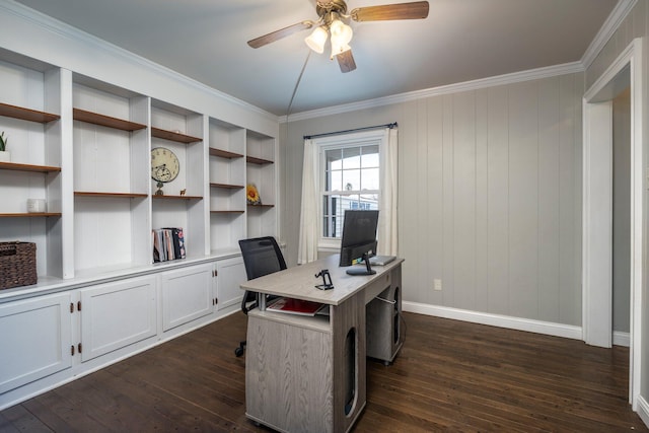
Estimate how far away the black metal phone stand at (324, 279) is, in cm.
176.4
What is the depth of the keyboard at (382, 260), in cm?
250.9
